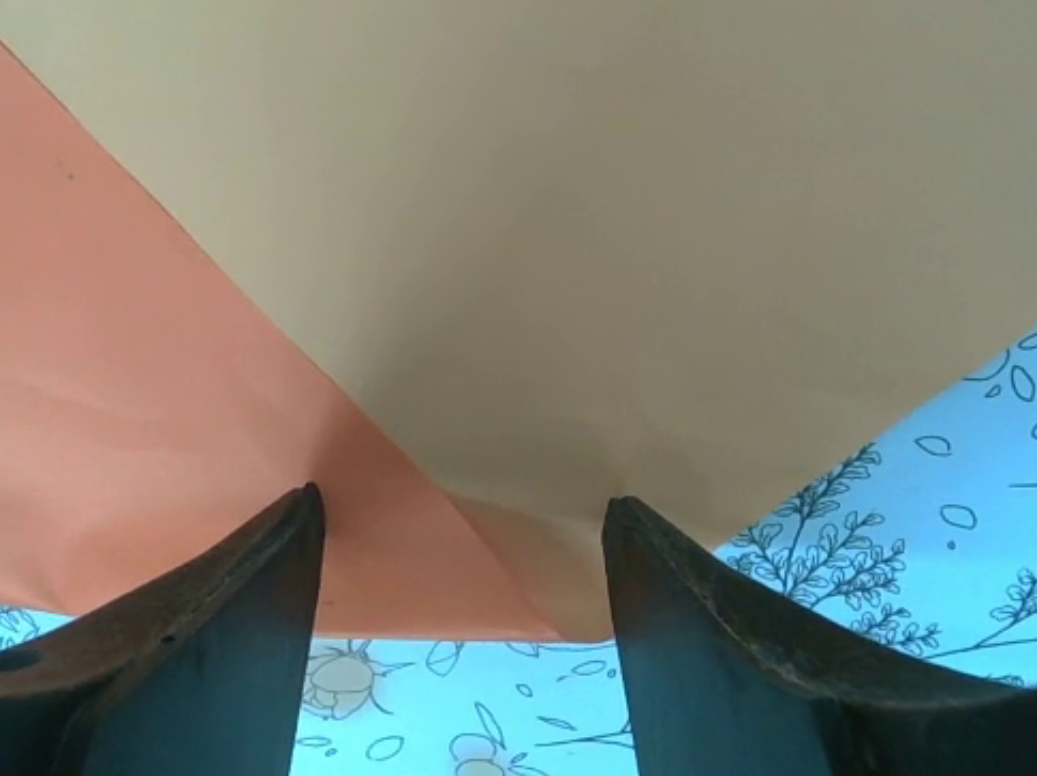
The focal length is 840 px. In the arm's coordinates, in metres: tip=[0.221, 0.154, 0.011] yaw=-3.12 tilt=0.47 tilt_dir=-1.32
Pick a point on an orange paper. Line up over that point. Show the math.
Orange paper: pixel (43, 407)
Where the gripper would land: (464, 505)
Offset right in the image: about -0.077 m
Offset up in the image: about 0.017 m
Image right, in the arm's axes = (cos(yaw), sin(yaw)) = (cos(-3.12), sin(-3.12)) = (-1.000, -0.022)
Image up, in the arm's axes = (-sin(yaw), cos(yaw)) = (0.022, -1.000)
Move = offset right * image right + offset up * image up = -0.077 * (-1.000, -0.022) + 0.017 * (0.022, -1.000) = (0.077, -0.015) m
Goal = tip + move = (0.221, 0.154) + (0.077, -0.015) = (0.298, 0.139) m
Length of the move = sqrt(0.077^2 + (-0.015)^2) = 0.078 m
Lined up before the move (within 0.02 m)? 0.078 >= 0.02, so no
